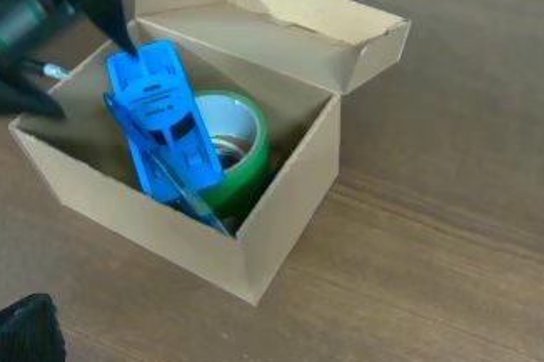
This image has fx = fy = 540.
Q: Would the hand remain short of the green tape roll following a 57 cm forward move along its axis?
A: Nope
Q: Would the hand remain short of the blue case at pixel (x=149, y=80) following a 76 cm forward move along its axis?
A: Nope
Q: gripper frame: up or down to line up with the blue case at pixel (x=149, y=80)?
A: Down
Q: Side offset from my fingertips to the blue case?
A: 13.2 cm to the left
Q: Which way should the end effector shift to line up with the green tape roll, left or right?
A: Left
